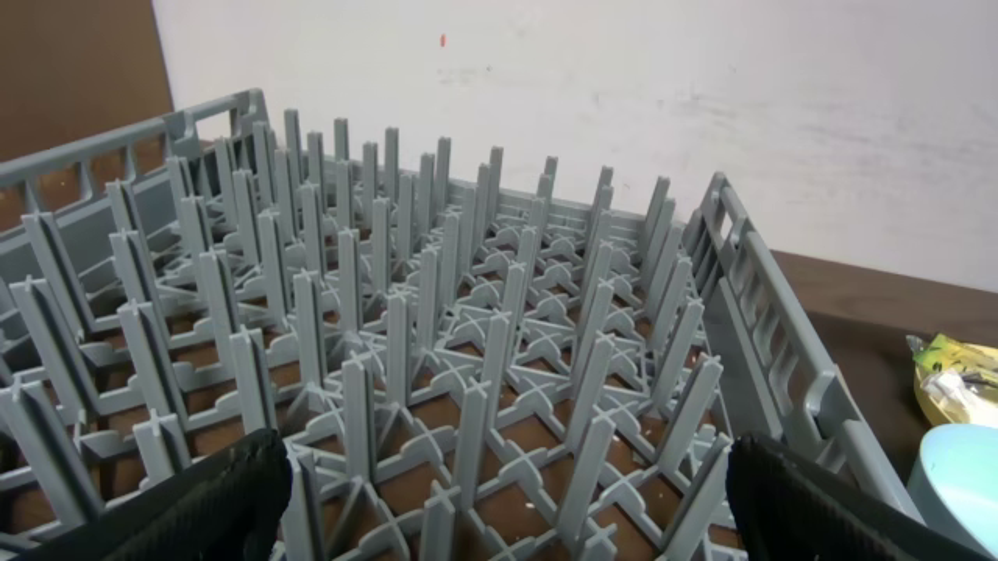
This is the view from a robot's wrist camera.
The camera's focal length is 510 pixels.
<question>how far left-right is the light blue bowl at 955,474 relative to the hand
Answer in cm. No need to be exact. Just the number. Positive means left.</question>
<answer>-25</answer>
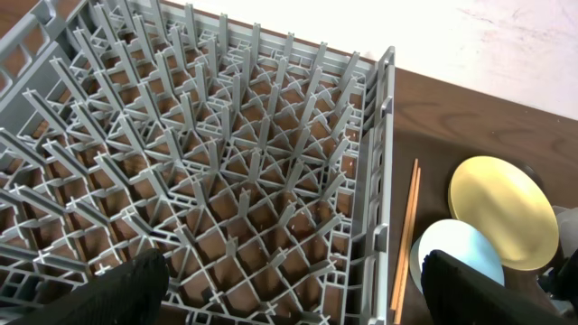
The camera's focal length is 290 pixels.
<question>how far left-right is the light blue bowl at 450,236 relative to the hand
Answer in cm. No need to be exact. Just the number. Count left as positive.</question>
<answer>-22</answer>
